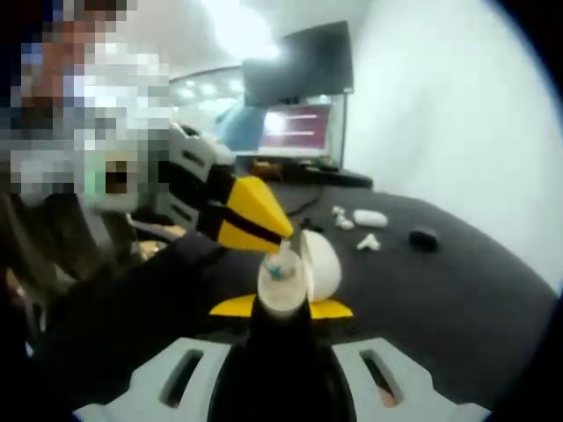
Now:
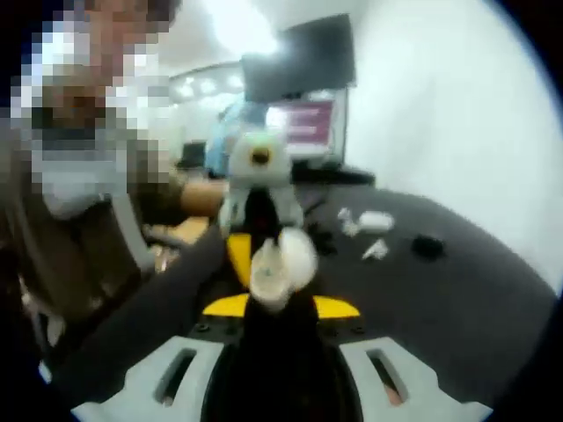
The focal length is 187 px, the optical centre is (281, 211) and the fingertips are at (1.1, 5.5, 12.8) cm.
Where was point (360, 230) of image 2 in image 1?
[354, 225]
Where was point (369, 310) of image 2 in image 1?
[363, 310]
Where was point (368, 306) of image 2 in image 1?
[361, 305]
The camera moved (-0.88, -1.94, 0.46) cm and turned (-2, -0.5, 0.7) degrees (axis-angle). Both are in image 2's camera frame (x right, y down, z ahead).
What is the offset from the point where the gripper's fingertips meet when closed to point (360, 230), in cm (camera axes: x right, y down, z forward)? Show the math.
Match in image 1: (354, 225)
Lens distortion: too large to triangulate
Depth ≈ 30.0 cm
Right of the camera ≈ 13.6 cm
Down from the camera ≈ 3.3 cm
From the fingertips = (right, down, depth) - fingertips = (13.6, 3.3, 30.0) - (1.1, 5.5, 12.8) = (12.5, -2.2, 17.2) cm
Between the fingers? no
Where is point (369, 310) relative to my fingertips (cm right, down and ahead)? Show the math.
Match in image 1: (363, 310)
Lens distortion: too large to triangulate
Depth ≈ 13.4 cm
Right of the camera ≈ 7.8 cm
Down from the camera ≈ 8.7 cm
From the fingertips = (right, down, depth) - fingertips = (7.8, 8.7, 13.4) - (1.1, 5.5, 12.8) = (6.7, 3.2, 0.6) cm
Between the fingers? no
